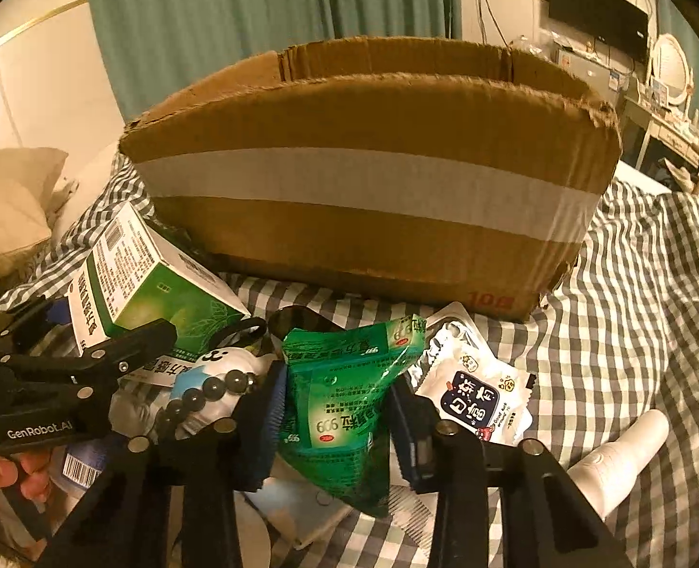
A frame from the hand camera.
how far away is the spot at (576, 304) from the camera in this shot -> about 17.8 centimetres
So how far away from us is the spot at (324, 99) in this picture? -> about 9.5 centimetres
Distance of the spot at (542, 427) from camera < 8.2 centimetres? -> nope
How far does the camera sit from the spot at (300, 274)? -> about 18.9 centimetres
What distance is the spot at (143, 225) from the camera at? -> about 12.8 centimetres
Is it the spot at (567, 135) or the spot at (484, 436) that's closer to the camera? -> the spot at (567, 135)
